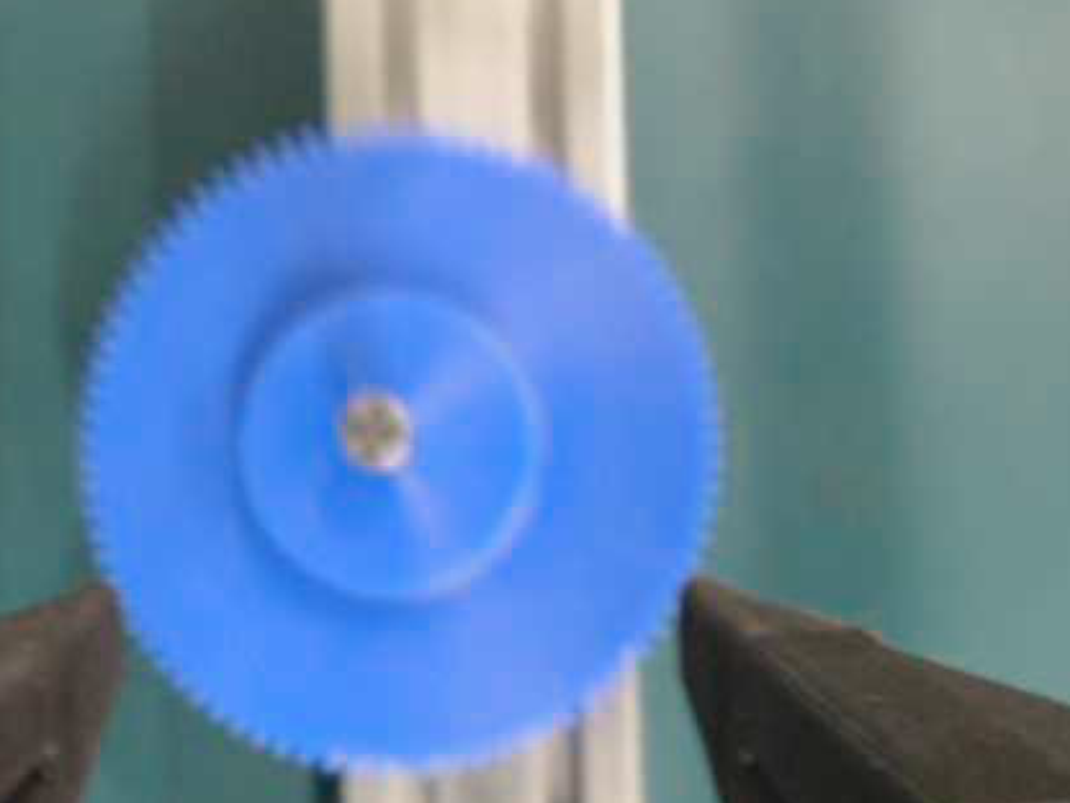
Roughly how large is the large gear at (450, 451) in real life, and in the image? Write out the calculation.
Real size ≈ 12.5 cm
Endpoints: (83, 451), (718, 451)
Apparent size = 718 - 83 = 635 px
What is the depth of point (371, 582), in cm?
30.9
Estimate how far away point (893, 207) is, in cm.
37.1
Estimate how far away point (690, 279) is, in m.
0.37
